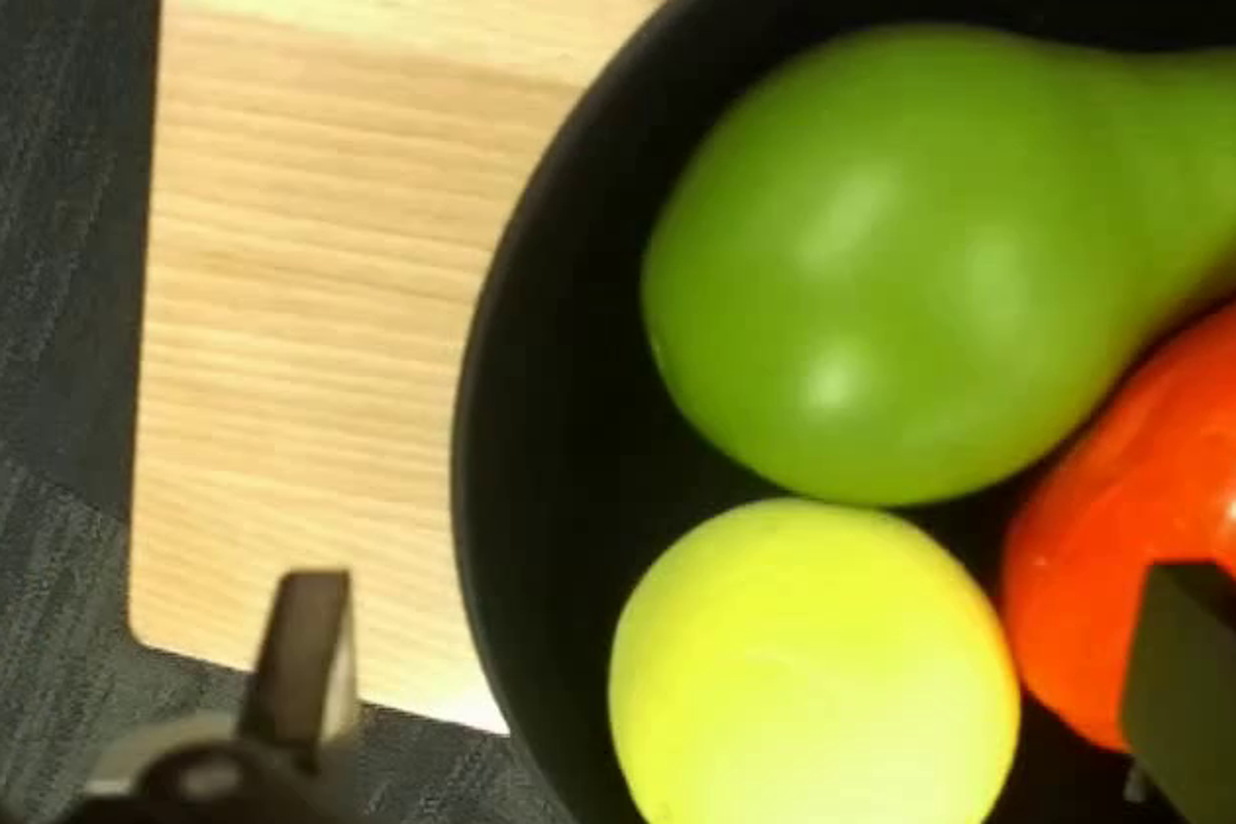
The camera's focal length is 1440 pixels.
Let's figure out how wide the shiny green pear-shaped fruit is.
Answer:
Around 76 mm
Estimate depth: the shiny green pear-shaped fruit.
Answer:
Around 172 mm
